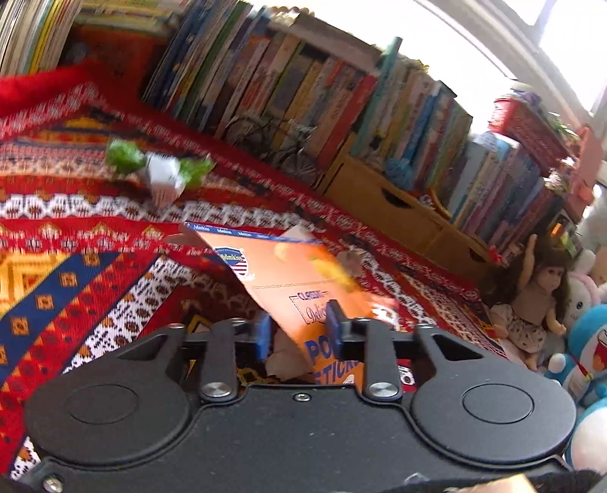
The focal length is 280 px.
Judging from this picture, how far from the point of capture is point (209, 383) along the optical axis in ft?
0.20

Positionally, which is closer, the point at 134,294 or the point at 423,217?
the point at 134,294

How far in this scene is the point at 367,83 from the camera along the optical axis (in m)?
0.40

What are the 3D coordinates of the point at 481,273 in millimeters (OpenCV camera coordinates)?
(395, 73, 531)

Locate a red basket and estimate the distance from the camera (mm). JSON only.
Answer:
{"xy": [527, 129], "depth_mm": 428}

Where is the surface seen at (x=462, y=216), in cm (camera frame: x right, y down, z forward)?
(31.7, -4.6, 49.5)

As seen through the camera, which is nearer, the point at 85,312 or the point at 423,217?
the point at 85,312

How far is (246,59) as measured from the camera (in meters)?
0.39

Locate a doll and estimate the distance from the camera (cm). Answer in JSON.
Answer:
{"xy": [538, 299], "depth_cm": 42.7}

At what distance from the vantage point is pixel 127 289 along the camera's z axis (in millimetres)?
164

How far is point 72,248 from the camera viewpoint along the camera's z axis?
0.16 meters

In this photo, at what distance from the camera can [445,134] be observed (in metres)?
0.47

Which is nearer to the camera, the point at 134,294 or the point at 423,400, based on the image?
the point at 423,400

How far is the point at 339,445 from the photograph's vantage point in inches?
1.76

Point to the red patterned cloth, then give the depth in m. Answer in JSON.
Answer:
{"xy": [76, 234], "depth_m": 0.166}

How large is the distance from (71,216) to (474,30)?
79.9 cm

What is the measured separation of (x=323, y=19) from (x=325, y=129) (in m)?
0.20

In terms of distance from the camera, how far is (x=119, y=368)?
0.06m

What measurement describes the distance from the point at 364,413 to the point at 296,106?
1.520 ft

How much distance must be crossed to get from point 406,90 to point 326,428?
528 mm
